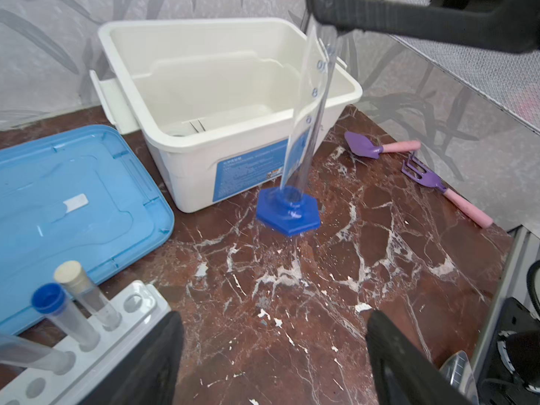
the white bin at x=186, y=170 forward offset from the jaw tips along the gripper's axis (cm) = 21
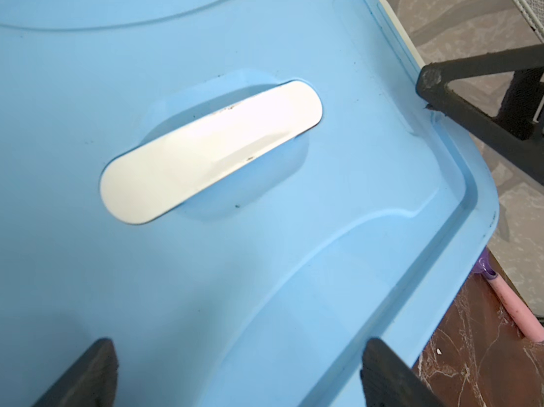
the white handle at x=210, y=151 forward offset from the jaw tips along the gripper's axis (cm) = 6
